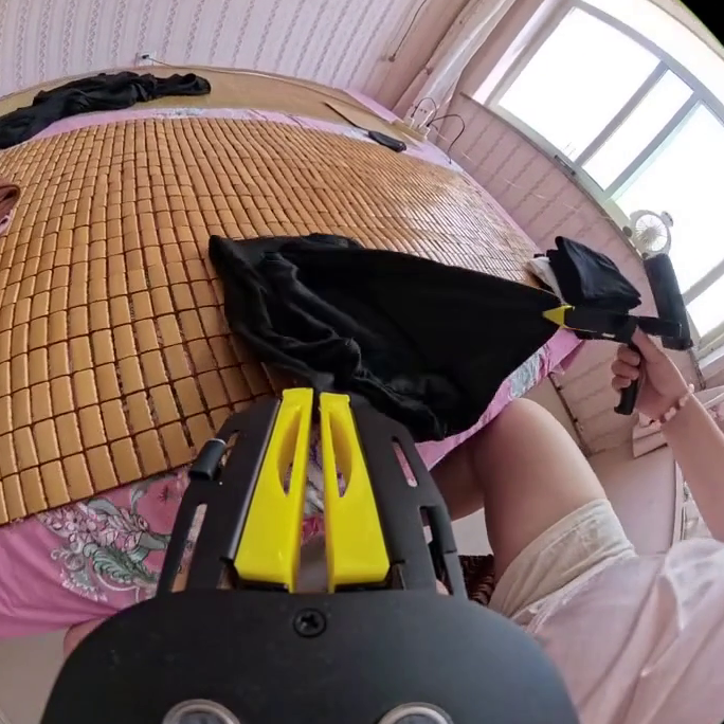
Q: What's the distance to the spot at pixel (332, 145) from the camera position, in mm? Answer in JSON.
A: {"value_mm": 789}
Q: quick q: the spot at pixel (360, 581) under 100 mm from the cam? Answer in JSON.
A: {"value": true}
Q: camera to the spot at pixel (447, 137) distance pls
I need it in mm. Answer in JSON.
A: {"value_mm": 1893}
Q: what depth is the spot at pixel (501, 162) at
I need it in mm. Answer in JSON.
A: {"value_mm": 1706}
